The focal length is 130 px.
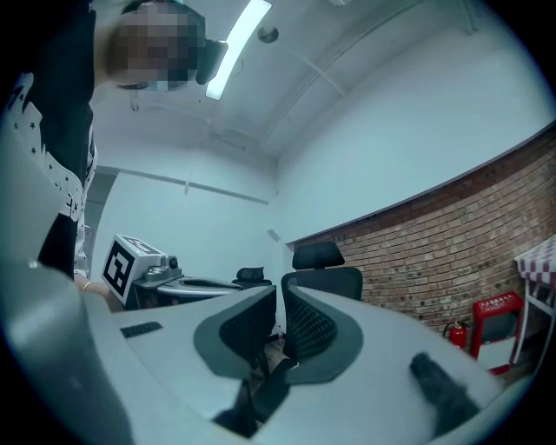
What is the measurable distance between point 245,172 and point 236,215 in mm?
821

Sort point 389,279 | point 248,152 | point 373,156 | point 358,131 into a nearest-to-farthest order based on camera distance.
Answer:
1. point 389,279
2. point 373,156
3. point 358,131
4. point 248,152

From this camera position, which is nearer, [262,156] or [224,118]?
[224,118]

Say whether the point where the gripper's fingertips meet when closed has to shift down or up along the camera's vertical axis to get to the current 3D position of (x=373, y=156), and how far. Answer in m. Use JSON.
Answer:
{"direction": "up", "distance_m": 0.694}

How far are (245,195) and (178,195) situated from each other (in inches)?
38.31

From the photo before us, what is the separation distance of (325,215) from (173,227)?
1842 mm

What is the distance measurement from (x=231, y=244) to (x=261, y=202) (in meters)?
0.874

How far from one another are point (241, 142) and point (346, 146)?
1892 millimetres

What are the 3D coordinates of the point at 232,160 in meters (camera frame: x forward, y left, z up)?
(2.057, 0.822, 1.064)

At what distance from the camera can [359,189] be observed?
1.159 metres

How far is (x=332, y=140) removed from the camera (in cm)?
148.8

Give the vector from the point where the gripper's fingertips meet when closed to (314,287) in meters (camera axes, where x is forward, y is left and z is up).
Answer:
(0.689, -0.238, -0.379)

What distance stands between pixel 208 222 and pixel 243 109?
189.3 centimetres

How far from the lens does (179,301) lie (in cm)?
11.6

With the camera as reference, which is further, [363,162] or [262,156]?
[262,156]

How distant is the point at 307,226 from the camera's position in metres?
1.690

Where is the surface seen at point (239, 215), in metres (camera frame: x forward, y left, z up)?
(1.878, 0.602, 0.101)

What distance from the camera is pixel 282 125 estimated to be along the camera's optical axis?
1893mm

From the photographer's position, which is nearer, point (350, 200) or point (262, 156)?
point (350, 200)

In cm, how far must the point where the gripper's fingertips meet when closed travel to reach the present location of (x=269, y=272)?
190.6

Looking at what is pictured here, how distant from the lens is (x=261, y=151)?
2.402 m

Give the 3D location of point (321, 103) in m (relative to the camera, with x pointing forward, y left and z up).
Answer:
(1.518, -0.616, 1.778)

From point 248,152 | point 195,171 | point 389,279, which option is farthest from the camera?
point 248,152

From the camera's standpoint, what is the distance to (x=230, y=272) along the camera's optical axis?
5.126 ft

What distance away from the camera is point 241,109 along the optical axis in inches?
66.63

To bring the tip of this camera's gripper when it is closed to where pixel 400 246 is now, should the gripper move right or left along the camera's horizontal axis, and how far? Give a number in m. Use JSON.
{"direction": "right", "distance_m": 1.040}

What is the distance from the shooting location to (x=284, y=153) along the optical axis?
2.435m
